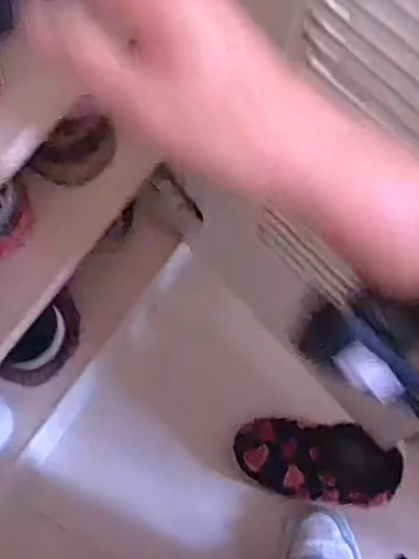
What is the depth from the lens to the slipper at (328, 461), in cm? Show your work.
Edges: (233, 454), (404, 469)
Physical size parallel to the image plane ≈ 20.7 cm
Apparent size = √((404 - 233)² + (469 - 454)²) = 172 px
Focal length ≈ 690 px
Depth = focal length · physical size / apparent size = 690 · 20.7 / 172 = 83.0 cm
